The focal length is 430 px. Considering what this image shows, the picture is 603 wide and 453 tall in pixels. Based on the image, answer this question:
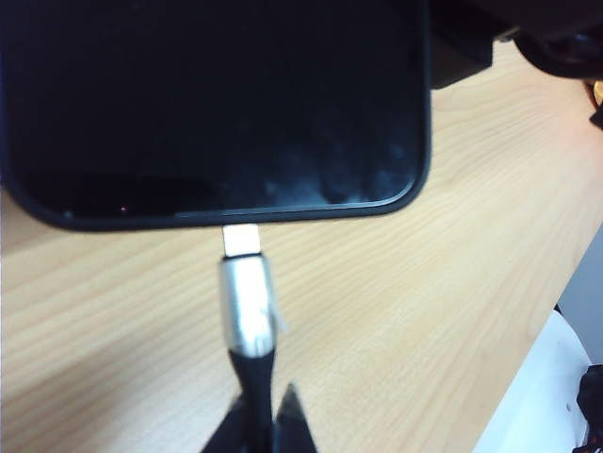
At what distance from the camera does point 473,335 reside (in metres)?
0.269

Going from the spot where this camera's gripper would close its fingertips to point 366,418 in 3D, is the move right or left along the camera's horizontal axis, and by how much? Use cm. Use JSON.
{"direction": "right", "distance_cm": 3.5}

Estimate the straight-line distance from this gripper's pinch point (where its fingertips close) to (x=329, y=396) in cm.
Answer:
9.7

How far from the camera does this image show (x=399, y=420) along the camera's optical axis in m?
0.206

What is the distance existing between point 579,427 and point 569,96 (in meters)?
0.478

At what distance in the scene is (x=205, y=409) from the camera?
0.488 feet

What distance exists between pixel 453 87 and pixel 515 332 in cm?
20.3

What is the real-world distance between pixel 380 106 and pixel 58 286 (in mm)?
113

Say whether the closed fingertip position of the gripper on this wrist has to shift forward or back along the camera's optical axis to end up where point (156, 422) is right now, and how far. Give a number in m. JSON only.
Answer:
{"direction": "forward", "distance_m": 0.043}

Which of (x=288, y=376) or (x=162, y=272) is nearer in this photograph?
(x=162, y=272)

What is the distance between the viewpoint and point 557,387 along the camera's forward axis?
31.7 centimetres

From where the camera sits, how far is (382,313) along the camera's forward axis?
221 mm

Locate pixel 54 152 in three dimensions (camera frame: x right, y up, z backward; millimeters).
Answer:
(-34, 10, -57)

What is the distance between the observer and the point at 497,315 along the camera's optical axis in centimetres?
29.6

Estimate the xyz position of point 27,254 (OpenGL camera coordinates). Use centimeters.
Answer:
(-8.4, -0.8, -12.9)

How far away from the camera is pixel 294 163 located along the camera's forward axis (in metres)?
0.068

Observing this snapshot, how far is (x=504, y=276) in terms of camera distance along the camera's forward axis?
1.047 ft

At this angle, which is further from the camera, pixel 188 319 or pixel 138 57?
pixel 188 319

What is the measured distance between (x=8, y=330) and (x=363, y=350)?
142mm

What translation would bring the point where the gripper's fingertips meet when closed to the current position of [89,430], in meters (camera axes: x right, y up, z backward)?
(-0.055, -0.021, -0.030)

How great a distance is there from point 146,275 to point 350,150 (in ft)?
0.345

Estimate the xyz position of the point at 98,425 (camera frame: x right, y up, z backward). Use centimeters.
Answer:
(-6.2, -5.8, -12.7)

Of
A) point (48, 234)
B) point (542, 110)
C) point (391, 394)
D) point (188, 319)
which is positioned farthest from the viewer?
point (542, 110)

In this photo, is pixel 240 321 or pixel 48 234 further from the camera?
pixel 48 234

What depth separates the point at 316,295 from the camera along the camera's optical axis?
0.645 feet

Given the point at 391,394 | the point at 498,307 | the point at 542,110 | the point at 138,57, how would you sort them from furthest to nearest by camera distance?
the point at 542,110 > the point at 498,307 > the point at 391,394 > the point at 138,57

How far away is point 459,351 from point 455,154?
152 millimetres
